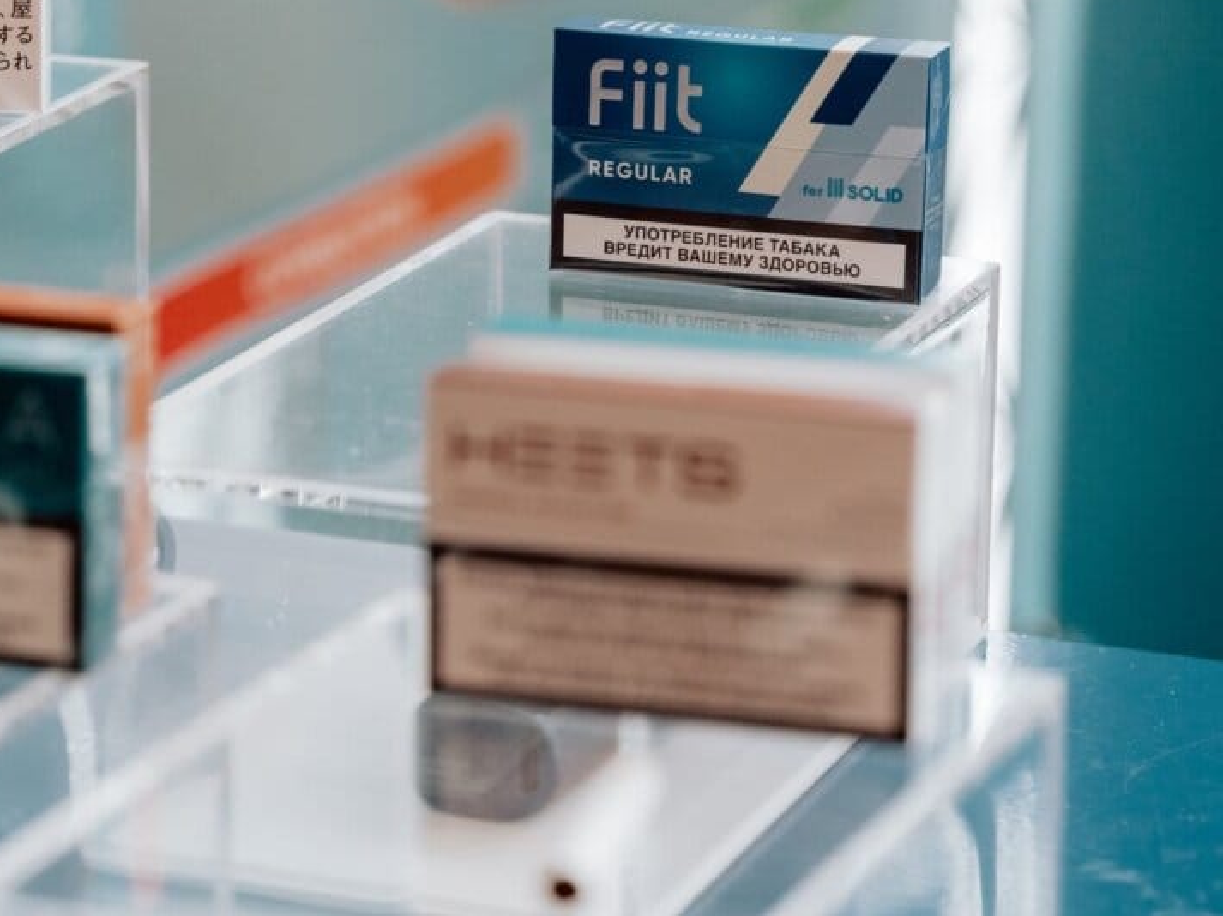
Depth estimate for the white warning band on blue pack @ <733, 254>, please. Tell me briefly.
Answer: Somewhere near 889 mm.
i need the depth for the warning label on beige pack @ <671, 640>
Tell me briefly.
Answer: 689 mm.
What's the distance between the warning label on beige pack @ <671, 640> and the blue cigarette pack @ <750, 155>? Tell me briefly.
Answer: roughly 209 mm
Tell me the distance between the camera and the blue cigarette pack @ <750, 155>. Tell me briefly.
Answer: Depth: 880 mm.
